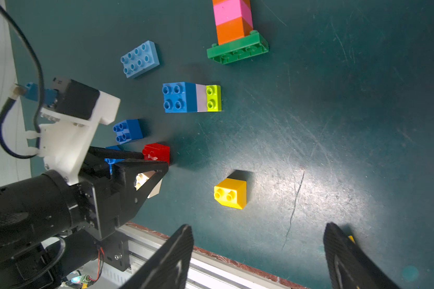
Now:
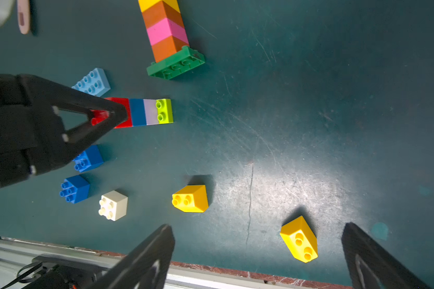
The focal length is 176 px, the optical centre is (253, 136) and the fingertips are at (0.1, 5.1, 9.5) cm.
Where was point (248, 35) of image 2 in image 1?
[326, 27]
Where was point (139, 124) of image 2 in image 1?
[191, 110]
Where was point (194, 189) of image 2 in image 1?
[237, 185]
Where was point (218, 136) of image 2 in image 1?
[270, 134]
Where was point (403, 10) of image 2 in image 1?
out of view
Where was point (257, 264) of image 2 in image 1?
[290, 272]
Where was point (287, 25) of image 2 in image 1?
[378, 21]
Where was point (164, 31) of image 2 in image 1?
[234, 10]
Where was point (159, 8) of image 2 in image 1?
out of view
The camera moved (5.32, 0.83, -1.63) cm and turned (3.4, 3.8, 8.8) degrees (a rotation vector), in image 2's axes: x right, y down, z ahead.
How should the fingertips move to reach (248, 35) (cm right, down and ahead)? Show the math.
Same point in image 1: (326, 27)
Lens distortion: small
Without the rotation = (326, 27) rotated by (-3.4, -3.8, -8.8) degrees = (295, 35)
Shift in x = 295 − 248 = 47 px
Pixels from centre = 295 − 253 = 42 px
Depth = (focal length × move right − pixels from centre × move ahead) / shift = (176 × 5.32 − 42 × (-1.63)) / 47 = (936.32 − (-68.46)) / 47 = 1004.78 / 47 = 21.4 cm
Right of the camera ≈ -0.6 cm
Down from the camera ≈ -11.6 cm
From the fingertips = (right, down, depth) − fingertips = (-0.6, -11.6, 21.4) − (0.1, 5.1, 9.5) = (-0.7, -16.7, 11.9) cm
Would the fingertips close on that exact spot? no
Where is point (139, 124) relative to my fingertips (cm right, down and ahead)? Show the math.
Same point in image 1: (191, 110)
Lens distortion: small
Without the rotation = (191, 110) rotated by (-3.4, -3.8, -8.8) degrees = (175, 131)
Shift in x = 175 − 139 = 36 px
Pixels from centre = 175 − 253 = -78 px
Depth = (focal length × move right − pixels from centre × move ahead) / shift = (176 × 5.32 − (-78) × (-1.63)) / 36 = (936.32 − 127.14) / 36 = 809.18 / 36 = 22.5 cm
Right of the camera = (x − centre x) × depth / focal length = (139 − 253) × 22.5 / 176 = -14.6 cm
Down from the camera = (y − centre y) × depth / focal length = (124 − 136) × 22.5 / 176 = -1.5 cm
From the fingertips = (right, down, depth) − fingertips = (-14.6, -1.5, 22.5) − (0.1, 5.1, 9.5) = (-14.7, -6.6, 13.0) cm
Would the fingertips close on that exact spot? no
